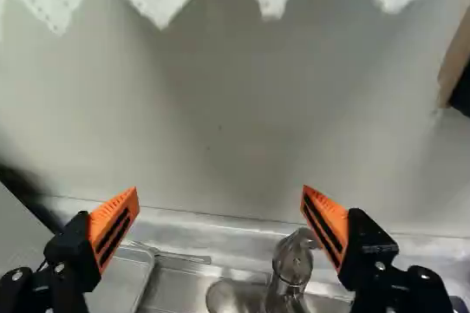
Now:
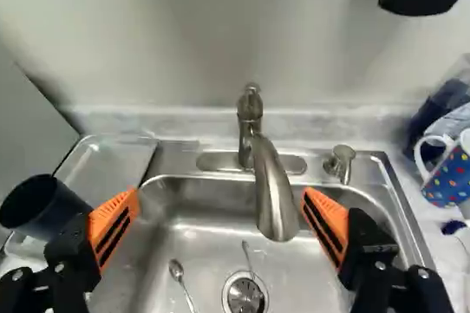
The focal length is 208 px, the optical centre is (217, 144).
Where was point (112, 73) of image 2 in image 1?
[110, 174]
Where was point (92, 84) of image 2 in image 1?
[86, 182]
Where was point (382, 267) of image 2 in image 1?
on the gripper
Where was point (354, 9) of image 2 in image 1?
[439, 141]
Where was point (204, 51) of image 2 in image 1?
[227, 165]
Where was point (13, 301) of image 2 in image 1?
on the gripper
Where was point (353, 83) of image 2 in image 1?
[424, 214]
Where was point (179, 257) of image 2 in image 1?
out of view
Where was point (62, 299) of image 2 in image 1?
on the gripper
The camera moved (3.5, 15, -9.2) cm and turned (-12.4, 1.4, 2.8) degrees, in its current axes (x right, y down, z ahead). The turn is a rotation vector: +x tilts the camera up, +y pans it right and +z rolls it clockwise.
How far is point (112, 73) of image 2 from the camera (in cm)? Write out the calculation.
Same point in image 1: (110, 174)
Lens distortion: small
Without the rotation = (110, 174) rotated by (12.4, -1.4, -2.8) degrees = (105, 134)
Shift in y = 134 − 73 = 61 px
Pixels from centre = 134 − 144 = -10 px
Depth = (focal length × move down − pixels from centre × move ahead) / shift = (208 × 15 − (-10) × (-9.2)) / 61 = (3120 − 92) / 61 = 3028 / 61 = 49.6 cm
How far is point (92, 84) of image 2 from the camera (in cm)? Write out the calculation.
Same point in image 1: (86, 182)
Lens distortion: small
Without the rotation = (86, 182) rotated by (12.4, -1.4, -2.8) degrees = (82, 143)
Shift in y = 143 − 84 = 59 px
Pixels from centre = 143 − 144 = -1 px
Depth = (focal length × move down − pixels from centre × move ahead) / shift = (208 × 15 − (-1) × (-9.2)) / 59 = (3120 − 9.2) / 59 = 3110.8 / 59 = 52.7 cm
